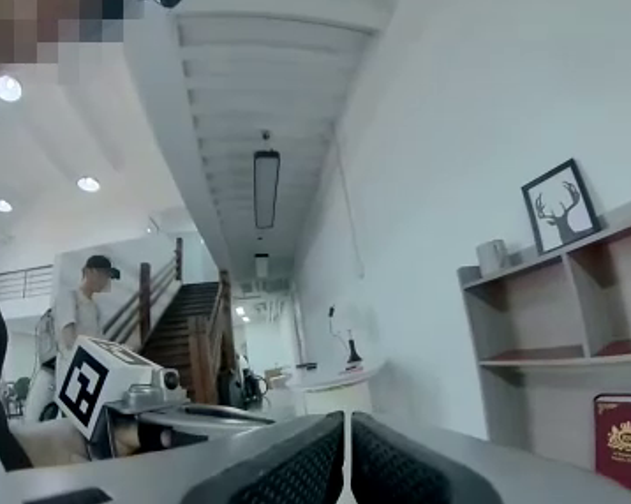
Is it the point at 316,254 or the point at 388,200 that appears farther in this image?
the point at 316,254

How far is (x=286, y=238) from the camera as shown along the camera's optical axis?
12.592 ft

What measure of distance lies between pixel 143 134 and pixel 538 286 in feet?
12.050

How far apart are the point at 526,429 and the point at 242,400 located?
3.618m

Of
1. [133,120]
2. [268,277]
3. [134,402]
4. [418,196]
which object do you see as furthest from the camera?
[268,277]

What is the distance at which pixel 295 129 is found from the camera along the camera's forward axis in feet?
6.877

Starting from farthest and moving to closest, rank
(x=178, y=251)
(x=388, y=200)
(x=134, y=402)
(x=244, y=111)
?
(x=178, y=251), (x=244, y=111), (x=388, y=200), (x=134, y=402)

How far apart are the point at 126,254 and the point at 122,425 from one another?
4.590 meters

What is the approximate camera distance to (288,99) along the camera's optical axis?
1828mm

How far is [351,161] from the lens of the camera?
5.953 feet

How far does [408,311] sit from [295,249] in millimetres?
3118

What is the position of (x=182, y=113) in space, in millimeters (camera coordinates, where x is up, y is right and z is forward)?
(942, -905, 1672)

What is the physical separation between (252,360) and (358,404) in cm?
363.0

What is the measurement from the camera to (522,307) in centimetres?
58.2

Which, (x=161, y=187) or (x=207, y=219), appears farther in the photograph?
(x=161, y=187)

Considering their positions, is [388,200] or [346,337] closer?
[388,200]

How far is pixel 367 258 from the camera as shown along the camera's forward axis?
1.615 m

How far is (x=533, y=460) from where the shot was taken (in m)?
0.050

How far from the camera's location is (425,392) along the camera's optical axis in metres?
1.019

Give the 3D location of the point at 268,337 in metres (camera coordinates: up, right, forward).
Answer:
(-1.433, -0.815, 4.372)

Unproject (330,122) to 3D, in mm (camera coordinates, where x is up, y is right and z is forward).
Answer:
(1039, 102, 2062)

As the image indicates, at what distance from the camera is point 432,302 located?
991 mm

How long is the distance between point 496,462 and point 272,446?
0.072 m
